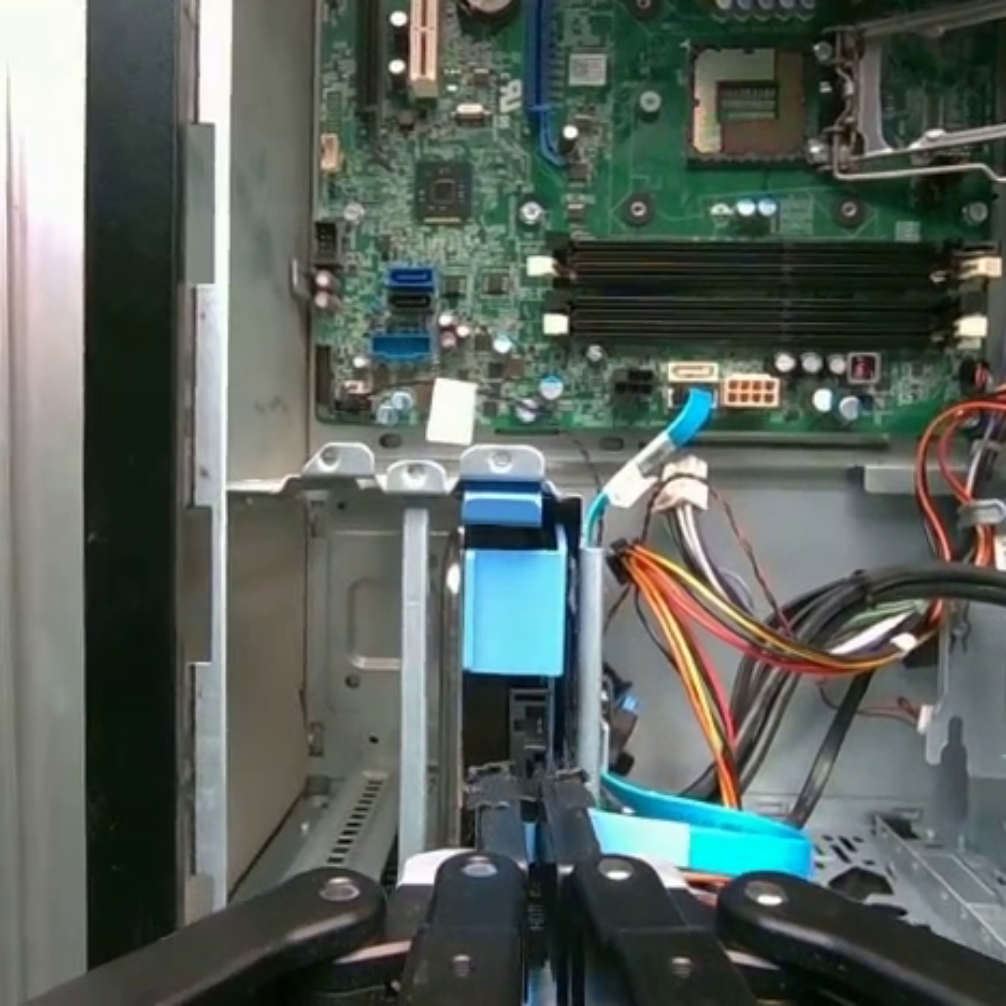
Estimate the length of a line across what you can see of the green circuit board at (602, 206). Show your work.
Actual span ≈ 24.6 cm
Edge pixels: (319, 206), (987, 206)
Span in the image = 987 - 319 = 668 px
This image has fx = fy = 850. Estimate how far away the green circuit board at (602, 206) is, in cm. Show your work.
Depth = focal length × actual span / span in the image = 850 × 24.6 / 668 = 31.3 cm
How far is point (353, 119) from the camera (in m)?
0.322
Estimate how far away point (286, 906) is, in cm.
10.1
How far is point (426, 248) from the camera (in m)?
0.322
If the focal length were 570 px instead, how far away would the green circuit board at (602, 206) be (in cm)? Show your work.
Depth = focal length × actual span / span in the image = 570 × 24.6 / 668 = 21.0 cm
